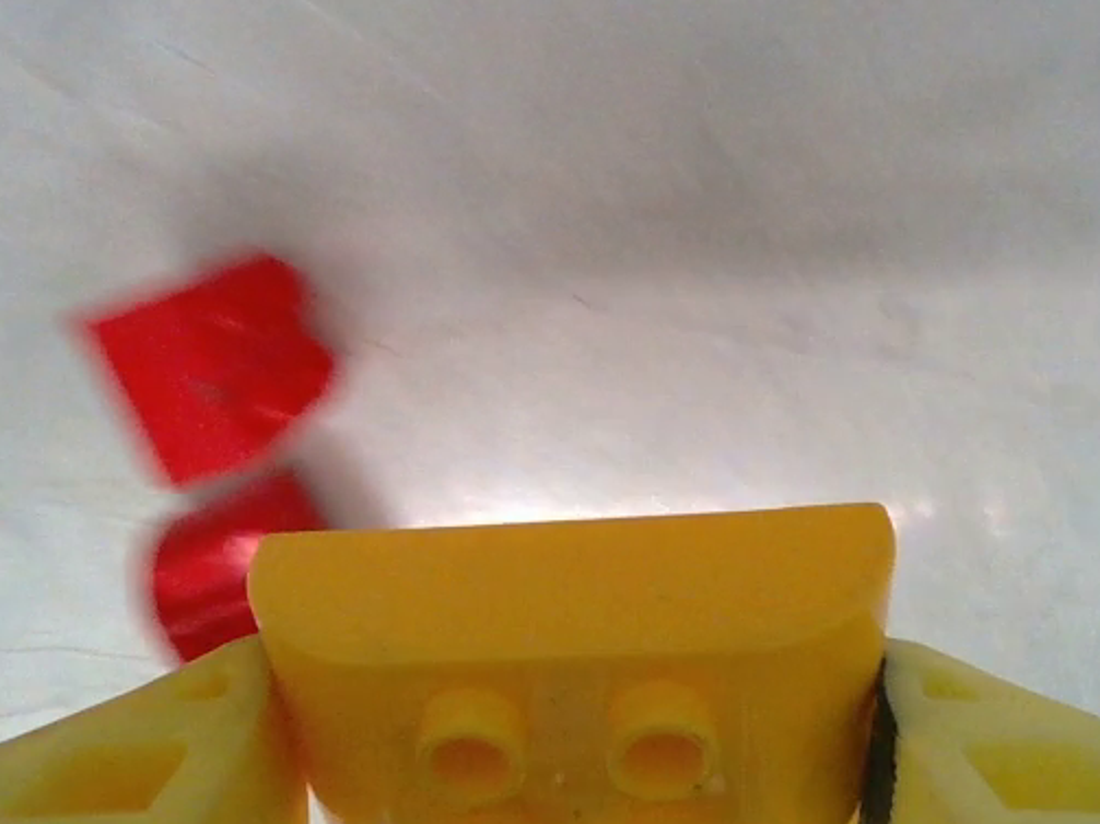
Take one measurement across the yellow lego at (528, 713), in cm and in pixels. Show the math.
Physical size ≈ 5.4 cm
Edges: (296, 725), (870, 696)
Size in the image = sqrt((870 - 296)^2 + (725 - 696)^2) = 575 px
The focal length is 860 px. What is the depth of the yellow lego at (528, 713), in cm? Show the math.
Depth = focal length * physical size / size in the image = 860 * 5.4 / 575 = 8.1 cm
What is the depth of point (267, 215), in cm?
15.5
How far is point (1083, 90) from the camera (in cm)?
13.0
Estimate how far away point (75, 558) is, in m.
0.187
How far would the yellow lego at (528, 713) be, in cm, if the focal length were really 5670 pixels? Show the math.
Depth = focal length * physical size / size in the image = 5670 * 5.4 / 575 = 53.2 cm
